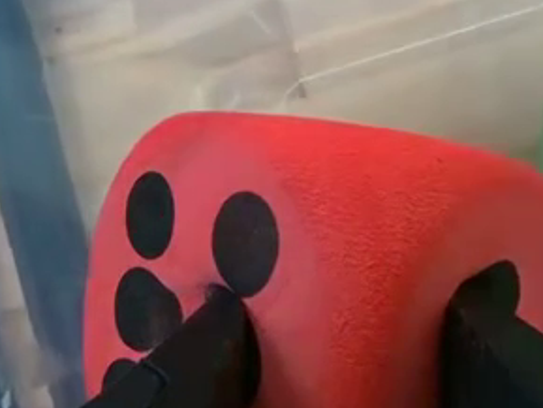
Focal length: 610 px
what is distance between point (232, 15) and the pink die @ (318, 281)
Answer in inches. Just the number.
6.1
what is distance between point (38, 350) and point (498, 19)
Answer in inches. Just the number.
8.1
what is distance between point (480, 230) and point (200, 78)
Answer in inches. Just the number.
5.9
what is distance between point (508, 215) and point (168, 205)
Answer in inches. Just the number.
2.4
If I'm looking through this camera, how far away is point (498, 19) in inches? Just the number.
7.6
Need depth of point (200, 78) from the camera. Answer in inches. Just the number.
8.8
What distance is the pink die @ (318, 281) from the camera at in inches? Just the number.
3.4
